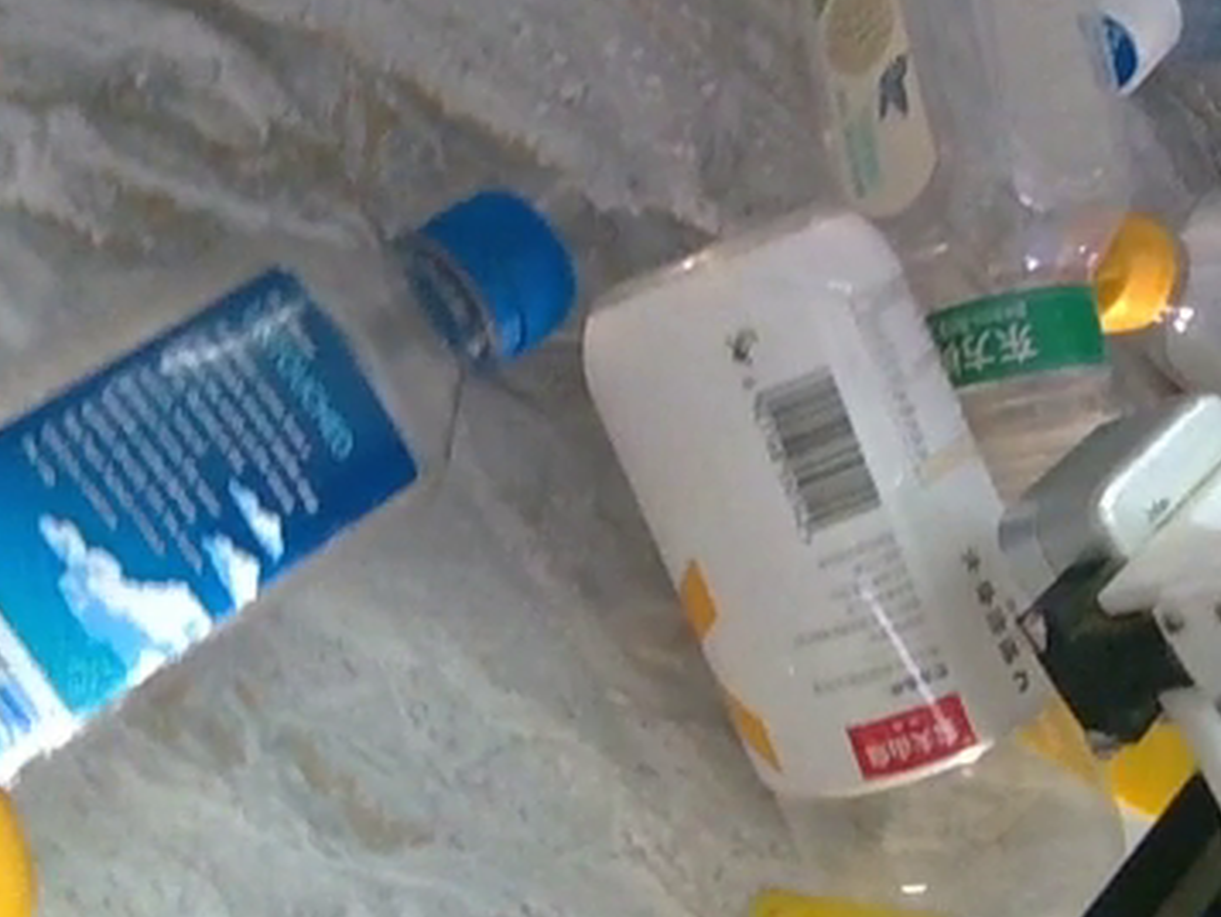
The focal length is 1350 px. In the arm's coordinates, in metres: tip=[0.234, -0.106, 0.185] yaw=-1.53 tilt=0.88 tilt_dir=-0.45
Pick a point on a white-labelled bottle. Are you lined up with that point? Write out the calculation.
White-labelled bottle: at (822, 521)
Spot straight below the gripper: (182, 798)
Offset right in the picture ≈ 0.099 m
Offset up in the picture ≈ 0.050 m
Picture right, in the arm's axes = (cos(yaw), sin(yaw)) = (cos(-1.53), sin(-1.53)) = (0.041, -0.999)
Picture up, in the arm's axes = (-sin(yaw), cos(yaw)) = (0.999, 0.041)
Move = offset right · picture right + offset up · picture up = 0.099 · (0.041, -0.999) + 0.050 · (0.999, 0.041) = (0.054, -0.097) m
Target = tip + move = (0.234, -0.106) + (0.054, -0.097) = (0.288, -0.203) m
Distance to move = √(0.054² + (-0.097)²) = 0.111 m
Lined up (within 0.02 m)? 0.111 ≥ 0.02, so no
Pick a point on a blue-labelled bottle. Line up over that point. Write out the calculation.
Blue-labelled bottle: at (90, 535)
Spot straight below the gripper: (182, 798)
Offset right in the picture ≈ -0.027 m
Offset up in the picture ≈ 0.036 m
Picture right, in the arm's axes = (cos(yaw), sin(yaw)) = (cos(-1.53), sin(-1.53)) = (0.041, -0.999)
Picture up, in the arm's axes = (-sin(yaw), cos(yaw)) = (0.999, 0.041)
Move = offset right · picture right + offset up · picture up = -0.027 · (0.041, -0.999) + 0.036 · (0.999, 0.041) = (0.035, 0.028) m
Target = tip + move = (0.234, -0.106) + (0.035, 0.028) = (0.269, -0.078) m
Distance to move = √(0.035² + 0.028²) = 0.045 m
Lined up before moving (within 0.02 m)? 0.045 ≥ 0.02, so no
